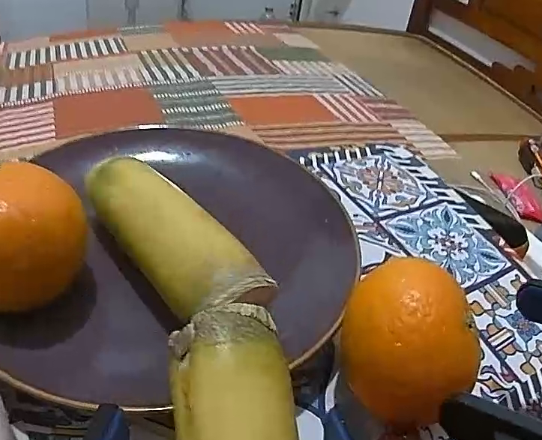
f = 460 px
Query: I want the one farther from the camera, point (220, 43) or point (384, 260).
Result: Point (220, 43)
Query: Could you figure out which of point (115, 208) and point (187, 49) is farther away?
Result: Point (187, 49)
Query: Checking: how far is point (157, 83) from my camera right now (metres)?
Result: Roughly 0.854 m
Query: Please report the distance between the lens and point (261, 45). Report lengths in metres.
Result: Roughly 1.131 m
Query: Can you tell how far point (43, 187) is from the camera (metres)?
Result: Roughly 0.165 m
